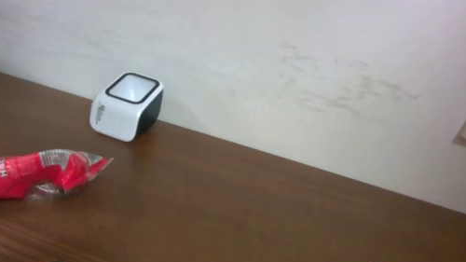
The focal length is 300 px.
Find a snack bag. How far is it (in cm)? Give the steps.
Pixel: (48, 172)
Endpoints: (16, 156), (21, 198)
Span in pixels = √((21 − 16)² + (198 − 156)²) = 42 px
Actual span ≈ 4.9 cm
Depth = focal length × actual span / span in pixels = 300 × 4.9 / 42 = 35.0 cm
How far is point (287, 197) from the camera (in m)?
0.494
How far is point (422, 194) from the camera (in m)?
0.600
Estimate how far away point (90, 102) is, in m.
0.644
